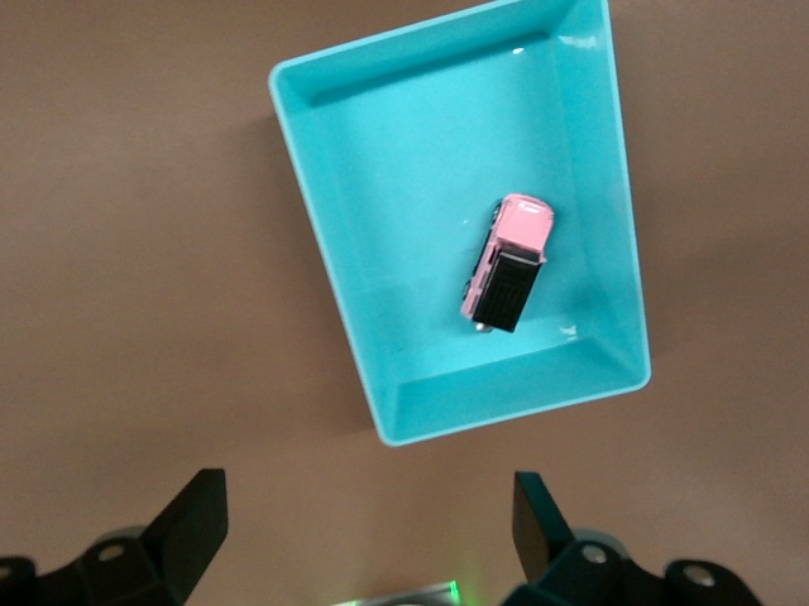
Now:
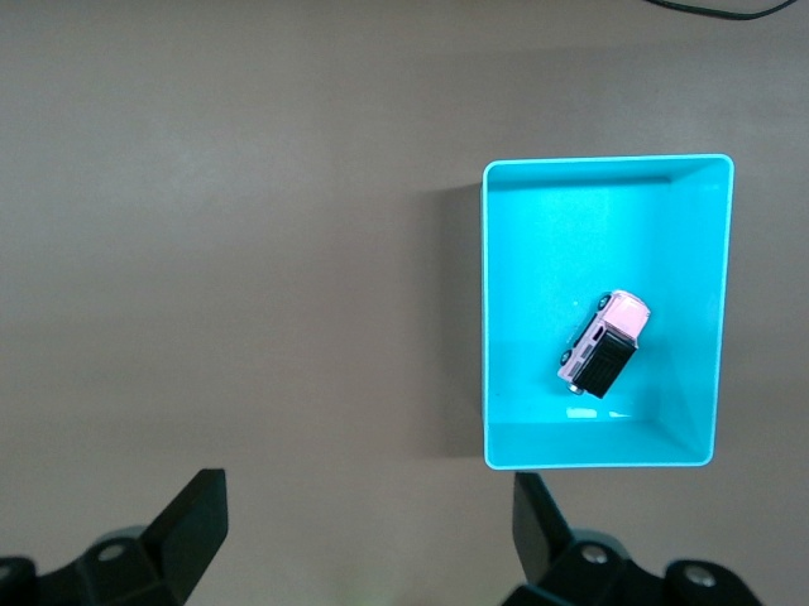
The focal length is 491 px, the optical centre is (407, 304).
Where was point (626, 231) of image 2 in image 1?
[506, 116]
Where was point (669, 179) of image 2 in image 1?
[546, 33]
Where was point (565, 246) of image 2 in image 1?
[434, 154]
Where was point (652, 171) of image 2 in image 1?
[514, 27]
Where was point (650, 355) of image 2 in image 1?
[566, 264]
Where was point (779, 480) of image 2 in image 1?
[743, 372]
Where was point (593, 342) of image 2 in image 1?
[488, 268]
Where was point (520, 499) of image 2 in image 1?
on the gripper
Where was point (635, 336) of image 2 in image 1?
[540, 247]
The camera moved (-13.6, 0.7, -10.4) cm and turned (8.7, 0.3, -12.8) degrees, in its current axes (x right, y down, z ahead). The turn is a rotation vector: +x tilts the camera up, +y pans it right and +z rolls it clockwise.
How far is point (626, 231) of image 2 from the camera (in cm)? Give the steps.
In image 1: (506, 116)
Lens distortion: small
Corrected for the turn = (506, 116) rotated by (-8.7, -0.3, 12.8) degrees = (529, 222)
Parallax in x = 529 - 626 = -97 px
Pixels from centre = 529 - 407 = 122 px
Depth = (focal length * move right - pixels from centre * move ahead) / parallax = (491 * (-13.6) - 122 * (-10.4)) / (-97) = (-6677.6 - (-1268.8)) / (-97) = -5408.8 / (-97) = 55.8 cm
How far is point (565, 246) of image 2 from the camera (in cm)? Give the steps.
In image 1: (434, 154)
Lens distortion: small
Corrected for the turn = (434, 154) rotated by (-8.7, -0.3, 12.8) degrees = (454, 241)
Parallax in x = 454 - 565 = -111 px
Pixels from centre = 454 - 407 = 47 px
Depth = (focal length * move right - pixels from centre * move ahead) / parallax = (491 * (-13.6) - 47 * (-10.4)) / (-111) = (-6677.6 - (-488.8)) / (-111) = -6188.8 / (-111) = 55.8 cm
